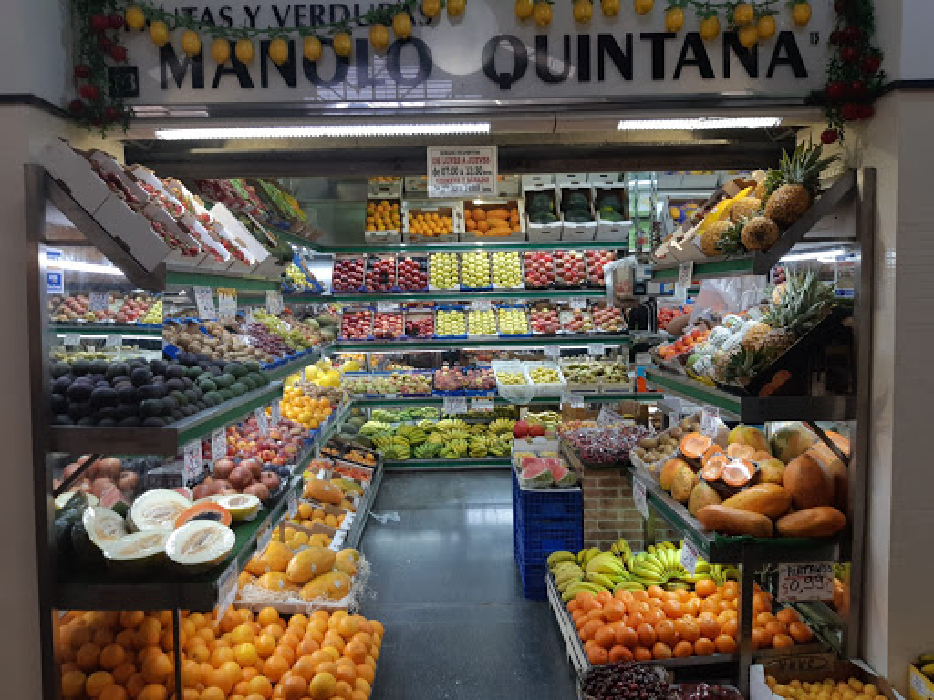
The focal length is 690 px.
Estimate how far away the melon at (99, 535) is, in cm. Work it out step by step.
Edge pixels: (119, 514), (78, 555)
Physical size: about 23.2 cm
Size in pixels = sqrt((119 - 78)^2 + (555 - 514)^2) = 58 px
Distance = focal length * physical size / size in pixels = 690 * 23.2 / 58 = 276.0 cm
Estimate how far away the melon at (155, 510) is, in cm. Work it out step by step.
Edge pixels: (129, 508), (190, 506)
Physical size: about 27.1 cm
Size in pixels = sqrt((190 - 129)^2 + (508 - 506)^2) = 61 px
Distance = focal length * physical size / size in pixels = 690 * 27.1 / 61 = 306.5 cm
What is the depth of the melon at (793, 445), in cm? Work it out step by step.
Edge pixels: (773, 455), (806, 427)
Physical size: about 21.8 cm
Size in pixels = sqrt((806 - 773)^2 + (455 - 427)^2) = 43 px
Distance = focal length * physical size / size in pixels = 690 * 21.8 / 43 = 349.8 cm
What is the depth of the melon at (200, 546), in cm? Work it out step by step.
Edge pixels: (165, 545), (235, 545)
Physical size: about 27.4 cm
Size in pixels = 235 - 165 = 70 px
Distance = focal length * physical size / size in pixels = 690 * 27.4 / 70 = 270.1 cm
